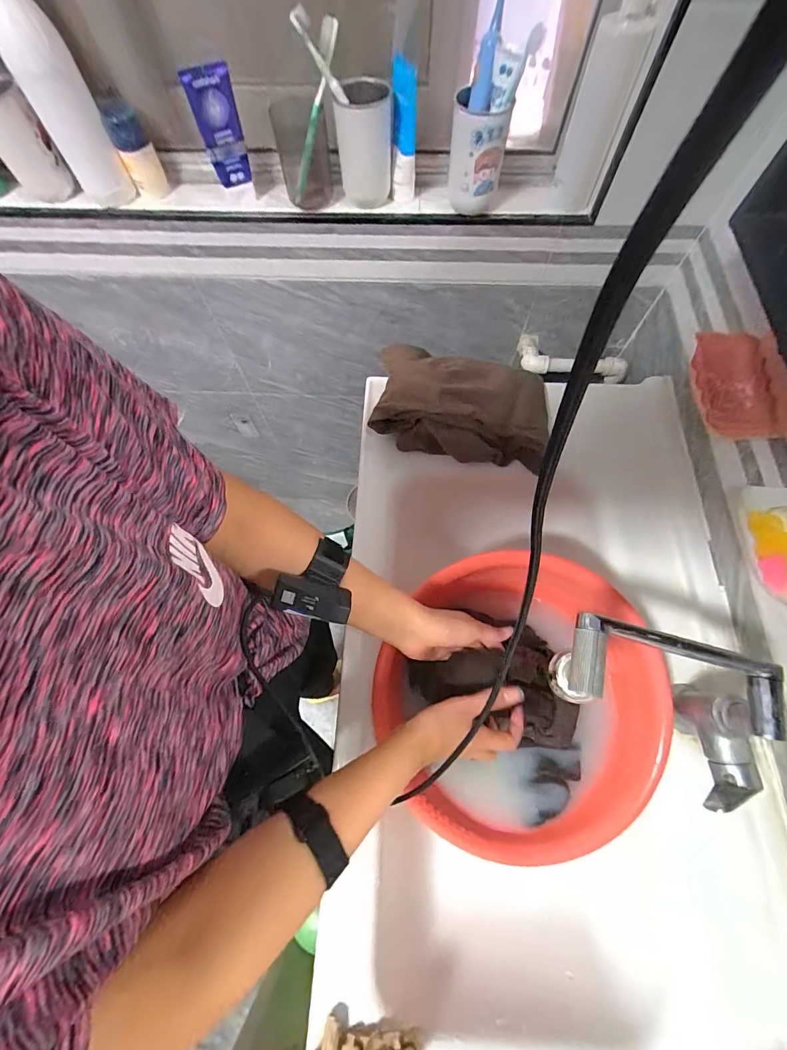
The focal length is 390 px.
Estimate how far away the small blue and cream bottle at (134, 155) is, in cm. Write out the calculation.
Opposite edges: (108, 98), (161, 199)
True size ~ 17.5 cm
Size in pixels = sqrt((161 - 108)**2 + (199 - 98)**2) = 114 px
Distance = focal length * true size / size in pixels = 390 * 17.5 / 114 = 59.9 cm
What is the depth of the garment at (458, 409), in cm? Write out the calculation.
Opposite edges: (376, 403), (548, 436)
True size ~ 28.5 cm
Size in pixels = sqrt((548 - 376)**2 + (436 - 403)**2) = 175 px
Distance = focal length * true size / size in pixels = 390 * 28.5 / 175 = 63.5 cm
